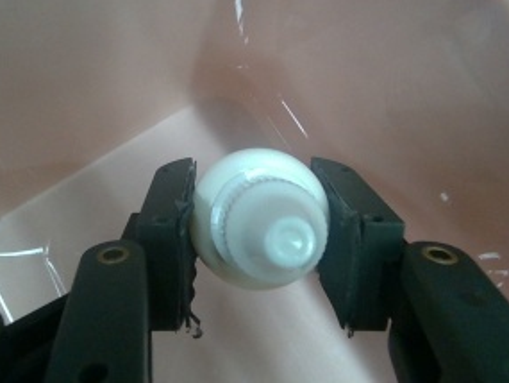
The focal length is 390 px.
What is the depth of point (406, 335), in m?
0.07
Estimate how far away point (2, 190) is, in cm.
14.8
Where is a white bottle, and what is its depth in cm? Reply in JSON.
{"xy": [259, 219], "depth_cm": 7.5}
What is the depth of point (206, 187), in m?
0.09
